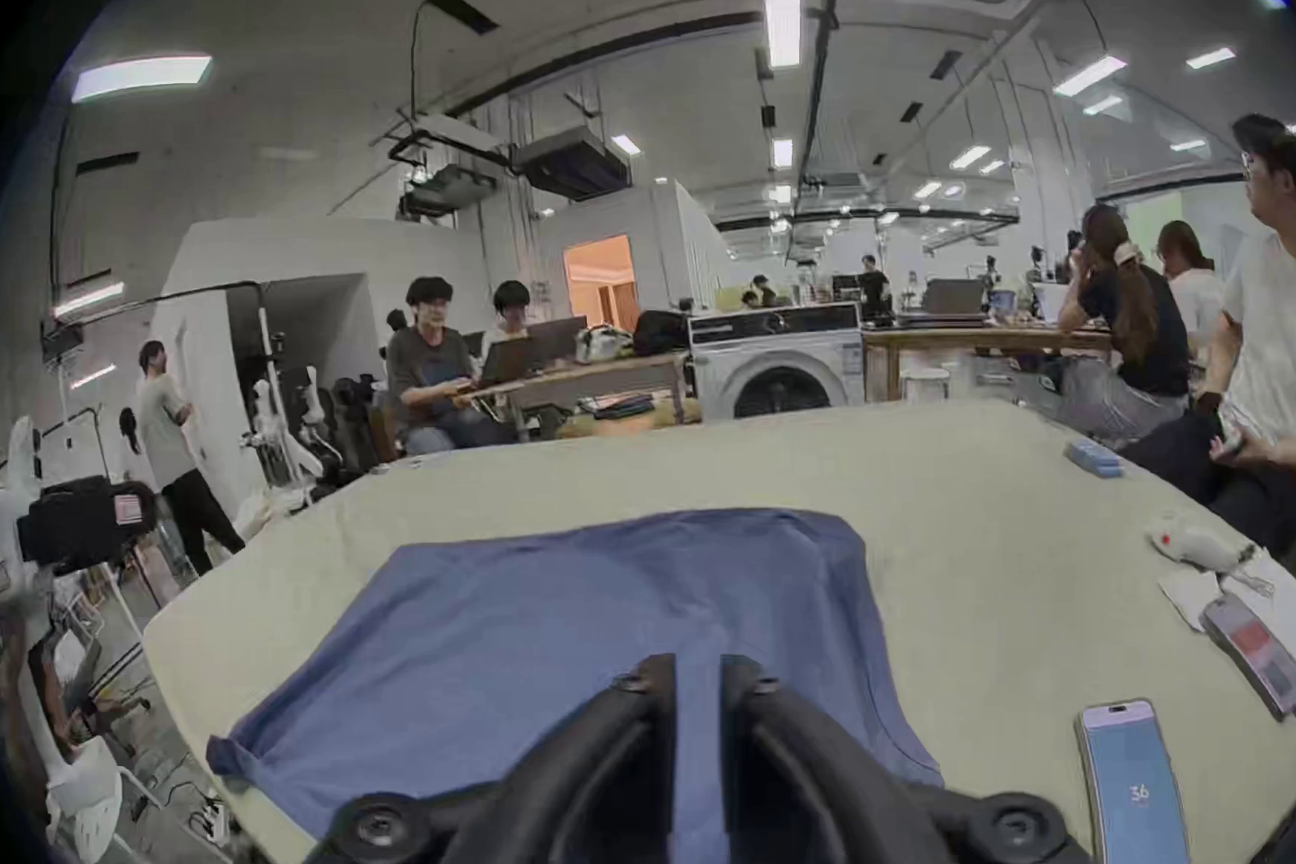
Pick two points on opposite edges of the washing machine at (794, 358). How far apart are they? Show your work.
True span ≈ 58.0 cm
Edge pixels: (694, 369), (862, 351)
Apparent span = sqrt((862 - 694)^2 + (369 - 351)^2) = 169 px
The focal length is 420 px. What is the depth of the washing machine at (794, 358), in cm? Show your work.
Depth = focal length * true span / apparent span = 420 * 58.0 / 169 = 144.1 cm
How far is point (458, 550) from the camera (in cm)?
55.1
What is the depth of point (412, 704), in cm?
28.1
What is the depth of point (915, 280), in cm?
663.2
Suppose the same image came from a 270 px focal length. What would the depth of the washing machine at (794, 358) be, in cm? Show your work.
Depth = focal length * true span / apparent span = 270 * 58.0 / 169 = 92.7 cm
